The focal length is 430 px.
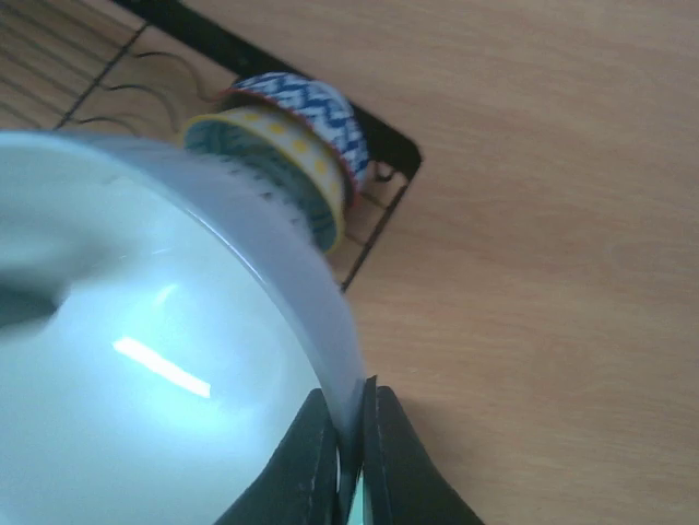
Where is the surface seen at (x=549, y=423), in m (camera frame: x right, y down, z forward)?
(0.162, 0.131, 0.340)

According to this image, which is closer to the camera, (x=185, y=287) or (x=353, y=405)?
(x=353, y=405)

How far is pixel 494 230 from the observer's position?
36.9 centimetres

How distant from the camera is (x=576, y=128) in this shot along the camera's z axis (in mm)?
398

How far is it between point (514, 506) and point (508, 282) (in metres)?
0.17

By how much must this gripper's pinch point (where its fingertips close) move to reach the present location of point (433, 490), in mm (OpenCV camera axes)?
(10, -5, -42)

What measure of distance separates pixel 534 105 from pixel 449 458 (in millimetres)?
319

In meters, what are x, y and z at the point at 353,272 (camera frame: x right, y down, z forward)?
(0.006, 0.011, 0.349)

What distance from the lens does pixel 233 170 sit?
23.7cm

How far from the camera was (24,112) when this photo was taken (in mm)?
345

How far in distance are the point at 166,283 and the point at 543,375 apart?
31.3 cm

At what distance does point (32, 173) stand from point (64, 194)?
1.1 centimetres

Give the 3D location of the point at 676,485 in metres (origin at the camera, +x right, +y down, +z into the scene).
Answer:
(0.264, 0.180, 0.340)

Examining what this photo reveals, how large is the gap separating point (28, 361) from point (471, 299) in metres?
0.30

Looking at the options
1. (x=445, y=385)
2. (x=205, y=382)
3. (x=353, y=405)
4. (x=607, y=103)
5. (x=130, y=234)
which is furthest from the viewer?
(x=607, y=103)

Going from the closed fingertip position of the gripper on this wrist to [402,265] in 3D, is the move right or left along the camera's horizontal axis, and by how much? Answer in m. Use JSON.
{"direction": "right", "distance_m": 0.045}

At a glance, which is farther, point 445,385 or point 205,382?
point 445,385

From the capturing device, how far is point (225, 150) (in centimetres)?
26.4

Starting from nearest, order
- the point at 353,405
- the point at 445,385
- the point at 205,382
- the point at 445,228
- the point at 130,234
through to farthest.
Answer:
the point at 353,405, the point at 130,234, the point at 205,382, the point at 445,385, the point at 445,228

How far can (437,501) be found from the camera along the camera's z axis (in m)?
0.05

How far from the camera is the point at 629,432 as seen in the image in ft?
1.13

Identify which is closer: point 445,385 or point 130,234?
point 130,234

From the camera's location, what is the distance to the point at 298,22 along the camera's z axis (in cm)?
39.1

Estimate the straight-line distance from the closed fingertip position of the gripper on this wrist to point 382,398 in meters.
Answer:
0.02

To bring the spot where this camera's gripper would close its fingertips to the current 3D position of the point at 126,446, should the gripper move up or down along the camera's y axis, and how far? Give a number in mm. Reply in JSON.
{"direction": "down", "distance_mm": 32}

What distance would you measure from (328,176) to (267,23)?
22.3 cm

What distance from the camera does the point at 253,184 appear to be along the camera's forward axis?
0.24 meters
